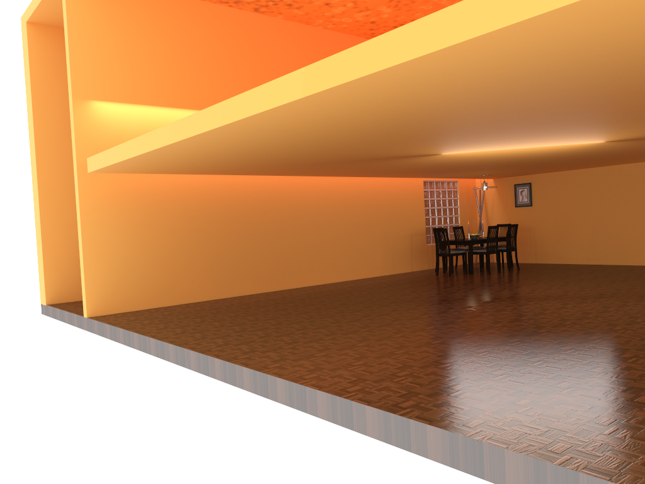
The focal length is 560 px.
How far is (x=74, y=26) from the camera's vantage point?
6738mm

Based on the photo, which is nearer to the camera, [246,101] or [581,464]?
[581,464]

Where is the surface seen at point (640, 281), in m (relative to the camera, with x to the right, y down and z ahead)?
(4.18, 0.52, 7.35)

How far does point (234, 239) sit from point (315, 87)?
5.18 m

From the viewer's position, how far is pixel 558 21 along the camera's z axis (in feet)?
7.16

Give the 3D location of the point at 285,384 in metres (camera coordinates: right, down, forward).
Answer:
(-0.23, 0.91, 3.56)

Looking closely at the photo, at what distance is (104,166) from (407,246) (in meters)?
6.01

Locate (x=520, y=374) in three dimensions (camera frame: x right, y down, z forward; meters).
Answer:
(1.21, 0.80, 3.40)

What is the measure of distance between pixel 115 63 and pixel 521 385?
6198 mm

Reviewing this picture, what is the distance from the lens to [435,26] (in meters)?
2.47

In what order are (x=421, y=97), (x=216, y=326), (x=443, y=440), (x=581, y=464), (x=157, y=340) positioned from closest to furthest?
(x=581, y=464) → (x=443, y=440) → (x=421, y=97) → (x=157, y=340) → (x=216, y=326)

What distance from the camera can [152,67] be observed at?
7.35 meters

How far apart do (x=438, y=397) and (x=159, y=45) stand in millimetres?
6240

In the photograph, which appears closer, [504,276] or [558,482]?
[558,482]

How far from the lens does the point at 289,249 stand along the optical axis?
343 inches

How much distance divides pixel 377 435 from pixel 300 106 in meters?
1.98

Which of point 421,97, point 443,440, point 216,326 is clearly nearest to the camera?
point 443,440

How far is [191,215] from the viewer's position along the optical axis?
768cm

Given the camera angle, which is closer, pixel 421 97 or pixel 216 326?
pixel 421 97

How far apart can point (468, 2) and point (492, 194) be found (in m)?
9.59

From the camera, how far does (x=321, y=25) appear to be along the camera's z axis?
905 cm

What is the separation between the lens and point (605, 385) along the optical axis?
3094mm

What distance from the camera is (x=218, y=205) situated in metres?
7.95
